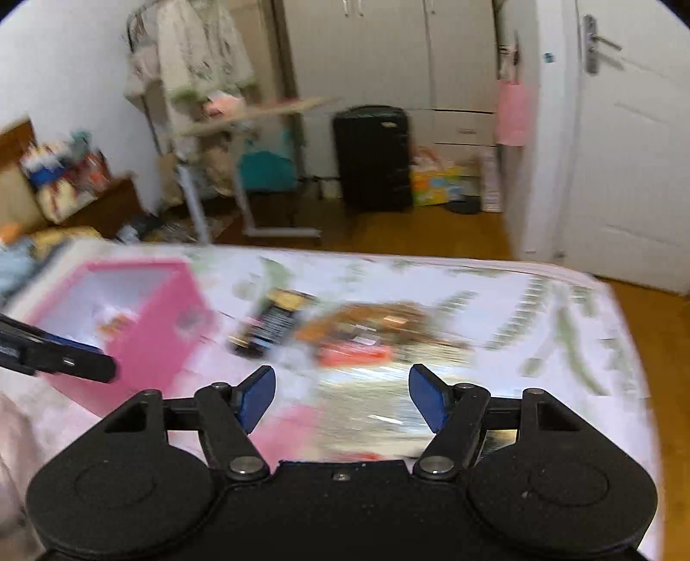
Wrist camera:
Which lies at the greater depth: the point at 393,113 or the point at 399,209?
The point at 399,209
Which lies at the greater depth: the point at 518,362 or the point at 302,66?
The point at 302,66
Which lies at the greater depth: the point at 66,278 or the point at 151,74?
The point at 151,74
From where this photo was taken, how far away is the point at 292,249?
1.5 meters
